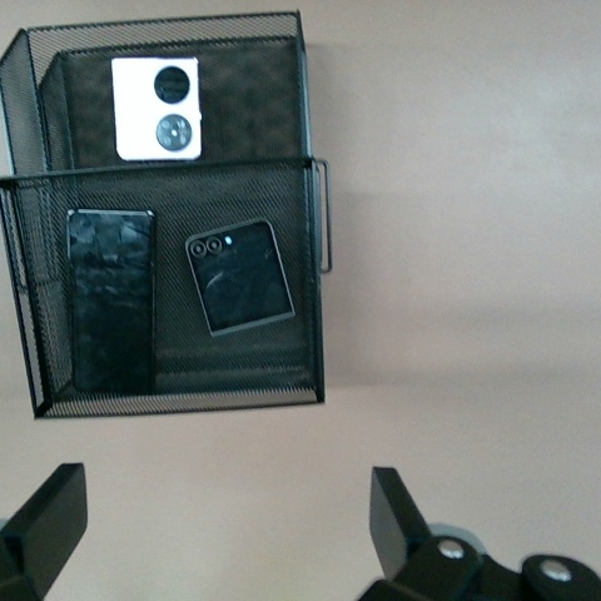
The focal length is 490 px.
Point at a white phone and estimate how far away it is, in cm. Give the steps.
Position in the image: (157, 108)
Edges: (114, 109), (199, 107)
Size in pixels = sqrt((199 - 114)**2 + (109 - 107)**2) = 85 px
True size ~ 8.0 cm
Depth = focal length * true size / size in pixels = 490 * 8.0 / 85 = 46.1 cm
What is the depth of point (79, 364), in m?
0.417
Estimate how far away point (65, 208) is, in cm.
41.1
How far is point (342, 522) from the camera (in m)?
0.595
